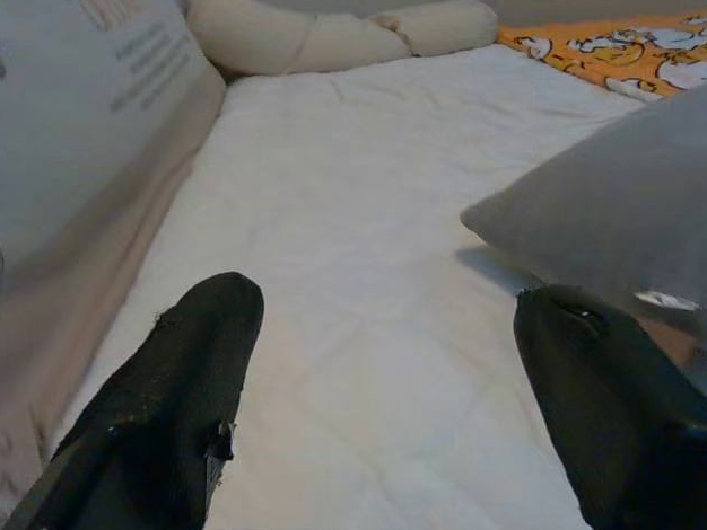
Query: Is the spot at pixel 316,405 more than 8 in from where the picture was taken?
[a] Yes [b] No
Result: a
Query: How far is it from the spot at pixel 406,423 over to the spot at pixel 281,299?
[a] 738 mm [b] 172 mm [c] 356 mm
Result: b
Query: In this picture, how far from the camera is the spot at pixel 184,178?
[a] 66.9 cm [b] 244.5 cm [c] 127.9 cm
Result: a
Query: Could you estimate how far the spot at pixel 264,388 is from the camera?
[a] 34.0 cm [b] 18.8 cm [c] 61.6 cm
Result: a
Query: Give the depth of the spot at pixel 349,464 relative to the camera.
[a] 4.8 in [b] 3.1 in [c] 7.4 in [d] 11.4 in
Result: d
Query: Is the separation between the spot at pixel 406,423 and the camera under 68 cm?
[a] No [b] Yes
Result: b
